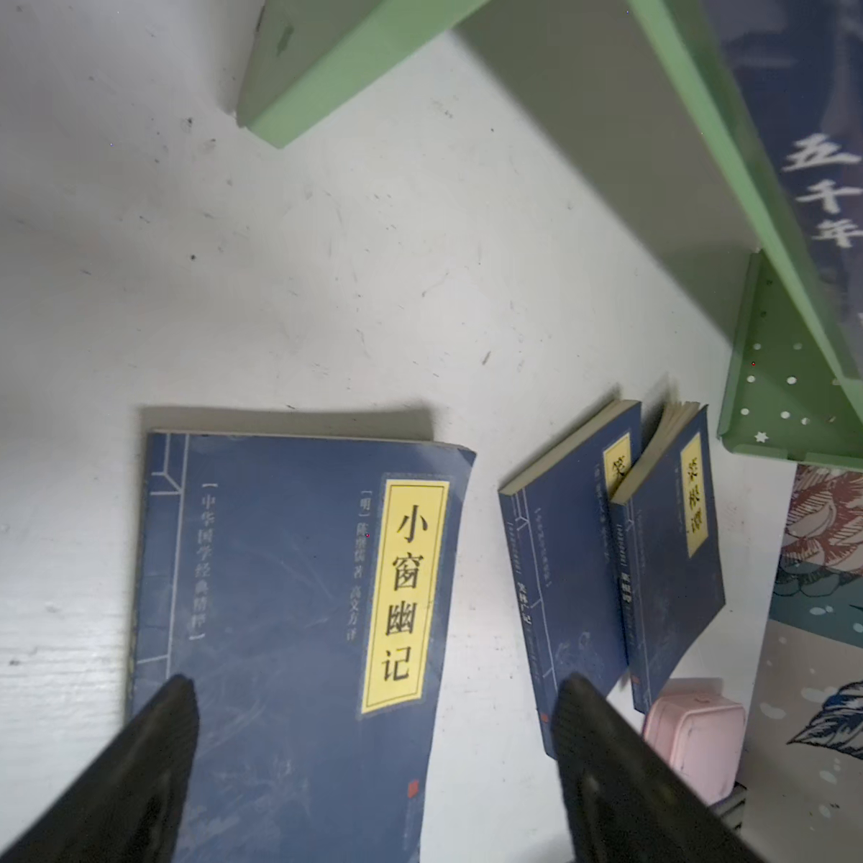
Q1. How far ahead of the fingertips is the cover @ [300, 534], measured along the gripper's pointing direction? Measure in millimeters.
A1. 79

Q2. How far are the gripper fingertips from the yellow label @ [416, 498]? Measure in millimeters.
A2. 110

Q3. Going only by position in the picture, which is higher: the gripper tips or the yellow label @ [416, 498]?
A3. the yellow label @ [416, 498]

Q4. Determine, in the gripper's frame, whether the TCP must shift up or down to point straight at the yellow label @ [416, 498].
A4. down

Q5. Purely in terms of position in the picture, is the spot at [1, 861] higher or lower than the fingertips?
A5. lower

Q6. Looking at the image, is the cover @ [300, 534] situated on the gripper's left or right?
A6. left

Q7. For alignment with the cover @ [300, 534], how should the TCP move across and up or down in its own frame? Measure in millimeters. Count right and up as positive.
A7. (-24, -25)

